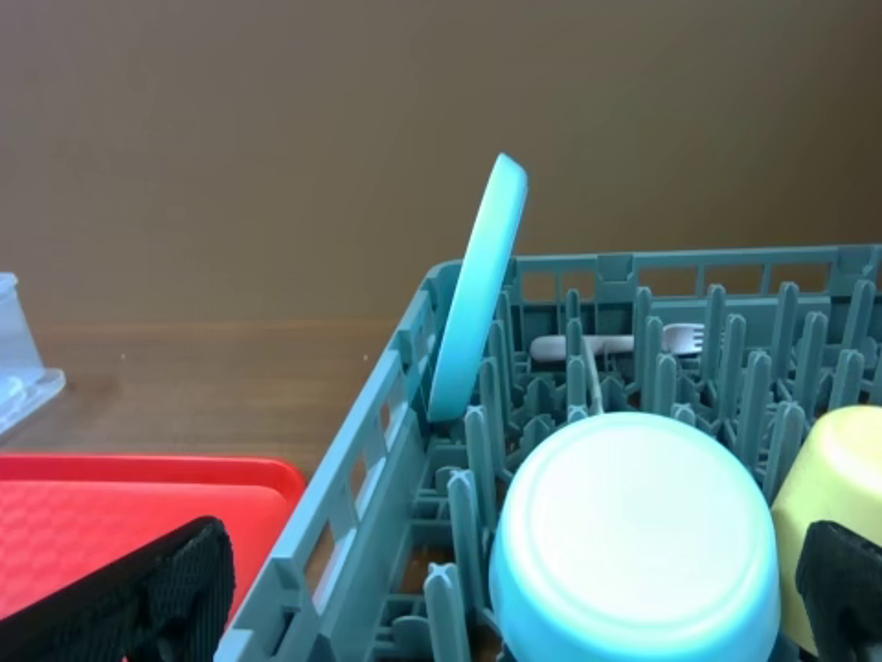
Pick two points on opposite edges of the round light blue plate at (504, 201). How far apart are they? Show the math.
Actual size ≈ 15.4 cm
Opposite edges: (441, 419), (513, 160)
Size in the image = sqrt((513 - 441)^2 + (419 - 160)^2) = 269 px
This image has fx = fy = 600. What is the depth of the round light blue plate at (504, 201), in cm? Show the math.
Depth = focal length * actual size / size in the image = 600 * 15.4 / 269 = 34.3 cm
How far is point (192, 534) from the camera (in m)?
0.084
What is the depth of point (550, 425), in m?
0.405
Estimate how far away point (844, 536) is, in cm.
8.5
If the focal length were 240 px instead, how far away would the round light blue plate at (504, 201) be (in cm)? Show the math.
Depth = focal length * actual size / size in the image = 240 * 15.4 / 269 = 13.7 cm
